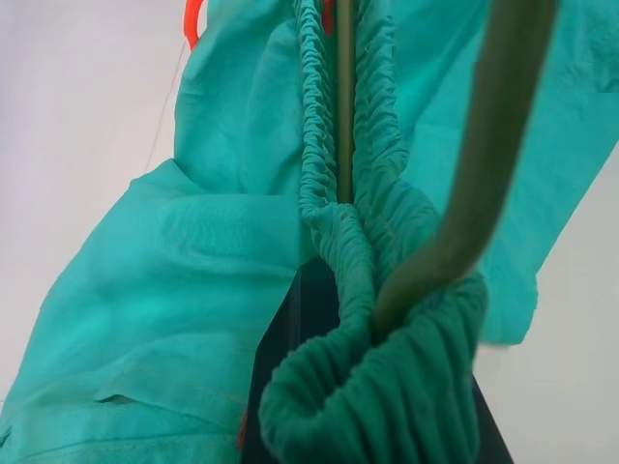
Q: which of pixel (427, 215) and pixel (554, 223) does the camera see from farther away
A: Pixel (554, 223)
Q: Camera distance of pixel (347, 253)?
A: 69mm
Q: Next: pixel (61, 62) or pixel (313, 299), which is closer to the camera?
A: Pixel (313, 299)
Q: What's the camera's distance to pixel (462, 370)?
A: 61mm
Q: Estimate how far from the lens pixel (481, 152) is.
A: 71mm
Q: Any idea how far pixel (554, 223) is from pixel (481, 152)?
A: 147mm
